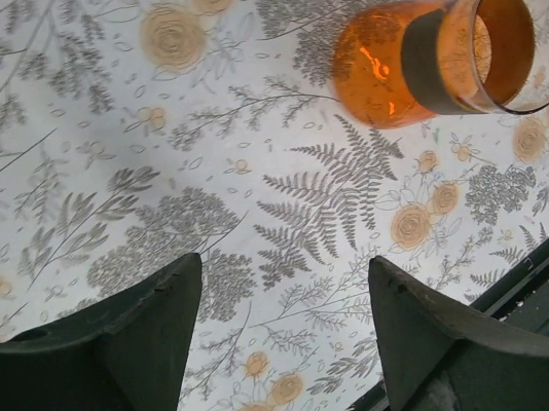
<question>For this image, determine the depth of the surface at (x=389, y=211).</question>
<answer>I'd estimate 13.1 inches.</answer>
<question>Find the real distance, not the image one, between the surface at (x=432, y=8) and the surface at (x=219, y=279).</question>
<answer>Close to 8.8 inches.</answer>
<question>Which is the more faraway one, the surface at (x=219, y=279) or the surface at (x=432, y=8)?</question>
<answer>Farther: the surface at (x=219, y=279)</answer>
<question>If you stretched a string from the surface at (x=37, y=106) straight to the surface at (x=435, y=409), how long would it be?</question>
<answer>roughly 10.3 inches</answer>
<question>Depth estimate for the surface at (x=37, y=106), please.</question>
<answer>Approximately 9.6 inches.</answer>
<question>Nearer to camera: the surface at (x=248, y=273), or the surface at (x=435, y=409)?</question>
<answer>The surface at (x=435, y=409), I think.</answer>
